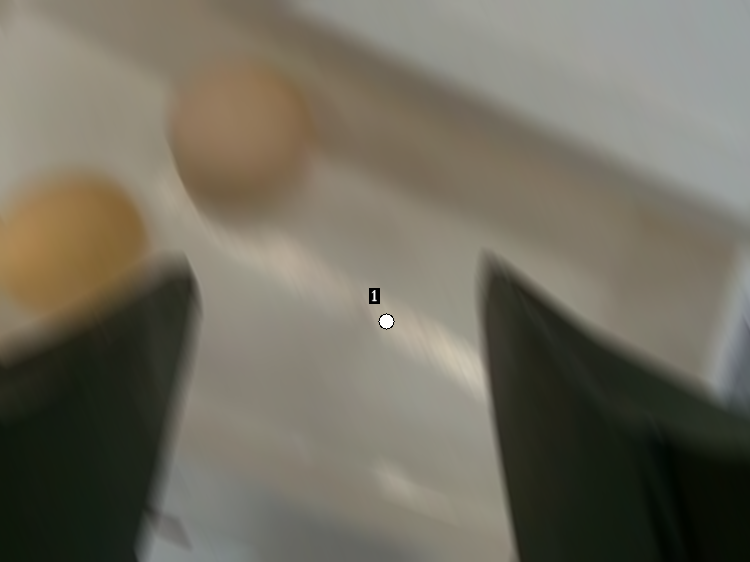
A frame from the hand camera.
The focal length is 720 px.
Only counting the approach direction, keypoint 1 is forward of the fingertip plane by 0.038 meters.
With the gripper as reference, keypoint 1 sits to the right.
